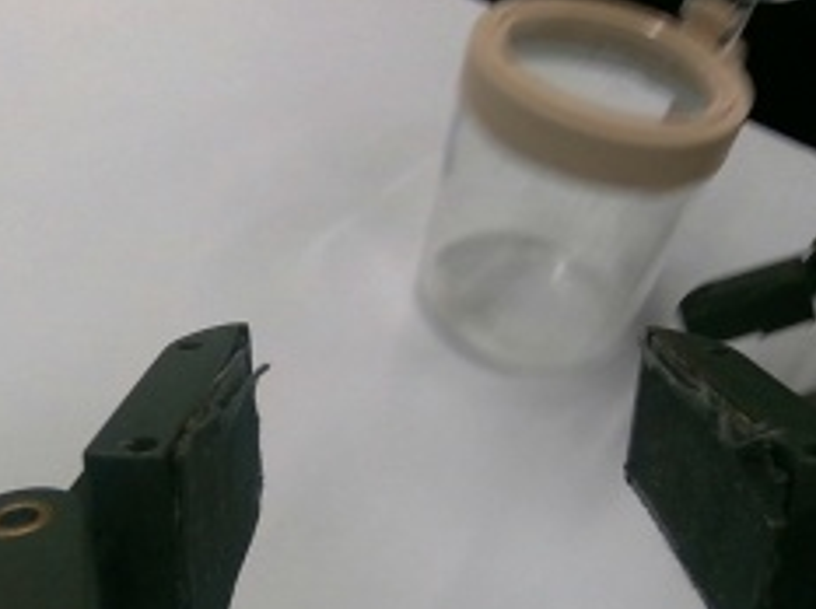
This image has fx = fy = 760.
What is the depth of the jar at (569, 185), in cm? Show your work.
Real size ≈ 6.8 cm
Edge pixels: (447, 158), (679, 210)
Apparent size = sqrt((679 - 447)^2 + (210 - 158)^2) = 238 px
Depth = focal length * real size / apparent size = 760 * 6.8 / 238 = 21.7 cm
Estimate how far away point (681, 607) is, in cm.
21.0
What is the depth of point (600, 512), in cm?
22.6
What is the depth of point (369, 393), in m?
0.243
